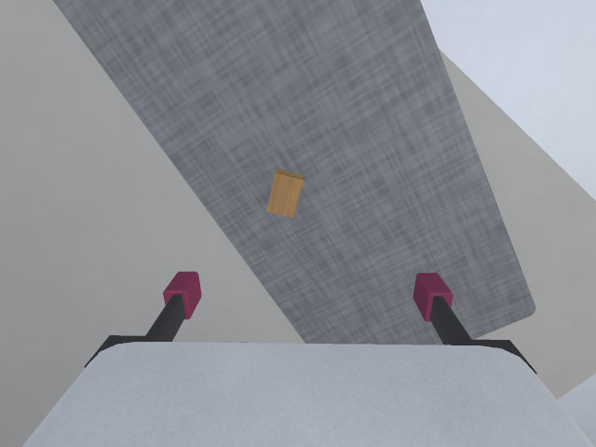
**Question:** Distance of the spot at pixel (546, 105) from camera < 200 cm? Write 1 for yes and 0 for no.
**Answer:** 1

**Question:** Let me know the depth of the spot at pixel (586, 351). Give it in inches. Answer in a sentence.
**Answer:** The spot at pixel (586, 351) lies at roughly 15.4 in from the camera.

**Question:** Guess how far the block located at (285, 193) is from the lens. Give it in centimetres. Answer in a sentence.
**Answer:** The camera is separated from the block located at (285, 193) by 29.6 cm.

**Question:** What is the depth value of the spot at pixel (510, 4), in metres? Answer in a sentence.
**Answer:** Along the camera's viewing axis, the spot at pixel (510, 4) is 0.899 m out.

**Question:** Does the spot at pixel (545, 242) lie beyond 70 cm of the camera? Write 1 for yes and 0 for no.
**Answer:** 0

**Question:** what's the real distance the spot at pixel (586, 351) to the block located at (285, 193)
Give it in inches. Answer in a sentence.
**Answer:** The distance separating the spot at pixel (586, 351) and the block located at (285, 193) is roughly 16.8 in.

